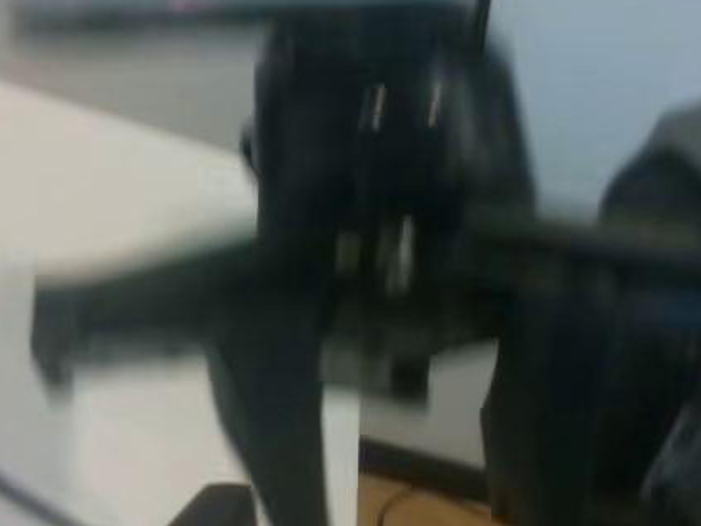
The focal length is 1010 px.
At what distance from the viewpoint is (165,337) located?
19.6 centimetres

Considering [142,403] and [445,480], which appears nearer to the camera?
[142,403]

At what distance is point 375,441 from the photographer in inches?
69.83

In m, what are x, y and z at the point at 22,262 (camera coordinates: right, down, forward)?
(-0.166, -0.001, 0.529)

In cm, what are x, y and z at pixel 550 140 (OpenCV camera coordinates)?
(30.0, -18.4, 150.3)

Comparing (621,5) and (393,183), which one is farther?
(621,5)

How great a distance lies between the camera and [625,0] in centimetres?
139.9

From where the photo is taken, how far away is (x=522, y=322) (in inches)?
8.25

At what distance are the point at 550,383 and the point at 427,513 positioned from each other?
1.59 metres

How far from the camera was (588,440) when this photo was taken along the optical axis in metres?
0.21

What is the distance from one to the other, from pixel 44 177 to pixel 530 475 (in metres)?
0.46

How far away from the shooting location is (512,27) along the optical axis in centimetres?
141.3

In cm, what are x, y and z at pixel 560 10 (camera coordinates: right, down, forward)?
(29.4, -35.4, 140.3)

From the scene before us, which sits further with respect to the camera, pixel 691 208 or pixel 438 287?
pixel 691 208

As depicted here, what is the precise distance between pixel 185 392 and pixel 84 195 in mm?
181

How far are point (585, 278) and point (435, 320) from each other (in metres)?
0.03

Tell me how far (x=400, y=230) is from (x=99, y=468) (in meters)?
0.26

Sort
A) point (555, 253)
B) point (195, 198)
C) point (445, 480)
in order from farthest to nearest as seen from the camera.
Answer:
point (445, 480)
point (195, 198)
point (555, 253)

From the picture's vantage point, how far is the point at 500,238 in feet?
0.68

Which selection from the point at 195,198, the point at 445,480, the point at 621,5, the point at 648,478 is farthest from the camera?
the point at 445,480

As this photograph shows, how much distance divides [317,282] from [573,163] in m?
1.38

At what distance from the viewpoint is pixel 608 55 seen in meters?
1.44

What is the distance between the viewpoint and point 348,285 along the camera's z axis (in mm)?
207
